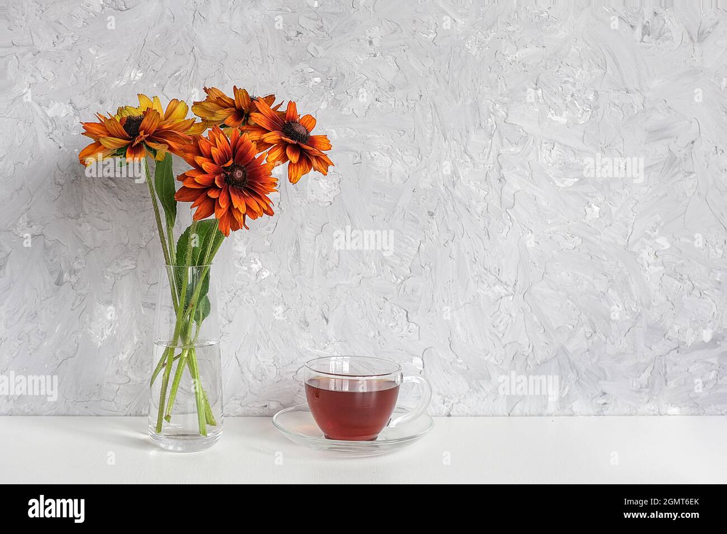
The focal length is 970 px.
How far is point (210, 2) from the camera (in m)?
0.94
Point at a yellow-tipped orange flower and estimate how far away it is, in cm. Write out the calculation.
Pixel: (140, 130)
Edges: (79, 154), (202, 123)
Size in the image = sqrt((202 - 79)^2 + (154 - 123)^2) = 127 px
True size ≈ 10.9 cm
Distance = focal length * true size / size in the image = 970 * 10.9 / 127 = 83.3 cm
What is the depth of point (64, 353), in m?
0.95
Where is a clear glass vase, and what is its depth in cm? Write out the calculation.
Pixel: (185, 361)
Edges: (185, 451), (187, 267)
Size in the image = sqrt((187 - 185)^2 + (451 - 267)^2) = 184 px
True size ≈ 16.5 cm
Distance = focal length * true size / size in the image = 970 * 16.5 / 184 = 87.0 cm
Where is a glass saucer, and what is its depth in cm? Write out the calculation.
Pixel: (315, 439)
Edges: (275, 427), (424, 436)
Size in the image = sqrt((424 - 275)^2 + (436 - 427)^2) = 149 px
True size ≈ 13.8 cm
Distance = focal length * true size / size in the image = 970 * 13.8 / 149 = 89.8 cm
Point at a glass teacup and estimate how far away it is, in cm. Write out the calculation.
Pixel: (358, 395)
Edges: (305, 392), (429, 400)
Size in the image = sqrt((429 - 305)^2 + (400 - 392)^2) = 124 px
True size ≈ 11.1 cm
Distance = focal length * true size / size in the image = 970 * 11.1 / 124 = 86.8 cm
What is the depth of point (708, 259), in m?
0.96
